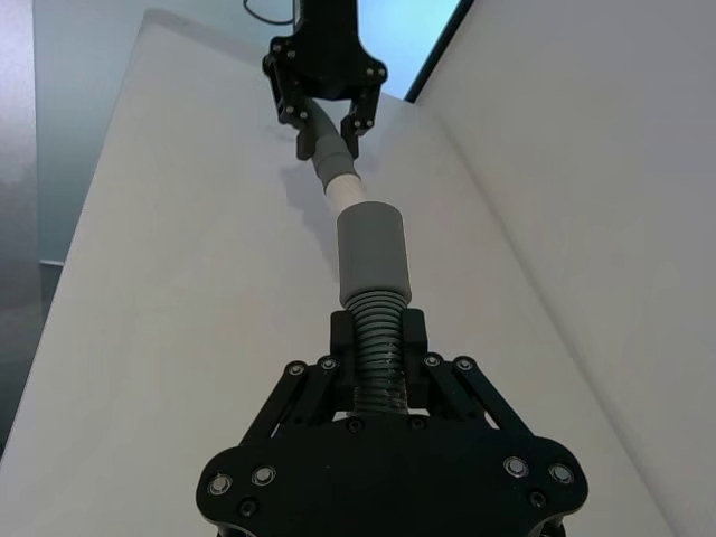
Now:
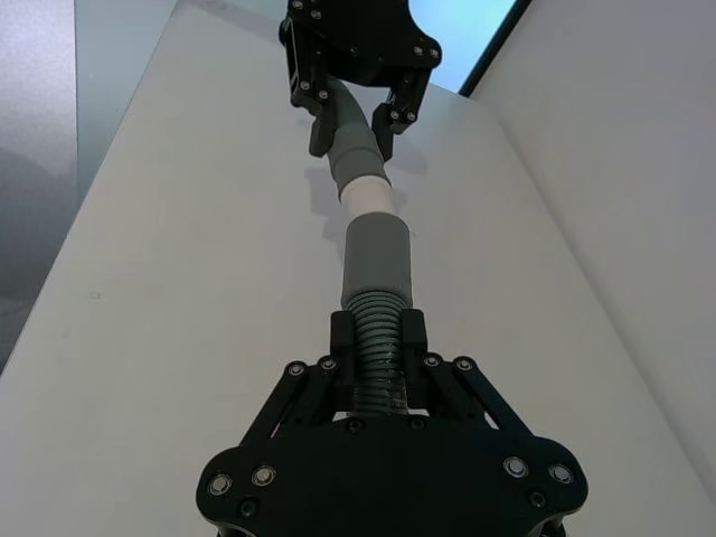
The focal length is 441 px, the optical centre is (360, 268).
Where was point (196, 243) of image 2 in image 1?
[188, 234]
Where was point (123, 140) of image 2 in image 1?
[112, 148]
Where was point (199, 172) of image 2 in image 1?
[183, 175]
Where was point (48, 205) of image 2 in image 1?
[3, 214]
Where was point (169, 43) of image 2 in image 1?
[141, 58]
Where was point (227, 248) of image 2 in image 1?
[215, 238]
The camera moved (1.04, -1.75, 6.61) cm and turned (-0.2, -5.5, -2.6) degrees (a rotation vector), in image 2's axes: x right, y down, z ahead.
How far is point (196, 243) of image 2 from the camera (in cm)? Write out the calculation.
Match in image 1: (188, 234)
Lens distortion: small
Corrected for the turn = (188, 234) rotated by (0.2, 5.5, 2.6) degrees = (237, 227)
Parallax in x = 237 - 196 = 41 px
Pixels from centre = 237 - 360 = -123 px
Depth = (focal length * move right - pixels from centre * move ahead) / parallax = (441 * 1.04 - (-123) * 6.61) / 41 = (458.64 - (-813.03)) / 41 = 1271.67 / 41 = 31.0 cm
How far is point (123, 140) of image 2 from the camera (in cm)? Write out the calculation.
Match in image 1: (112, 148)
Lens distortion: small
Corrected for the turn = (112, 148) rotated by (0.2, 5.5, 2.6) degrees = (170, 142)
Parallax in x = 170 - 123 = 47 px
Pixels from centre = 170 - 360 = -190 px
Depth = (focal length * move right - pixels from centre * move ahead) / parallax = (441 * 1.04 - (-190) * 6.61) / 47 = (458.64 - (-1255.9)) / 47 = 1714.54 / 47 = 36.5 cm
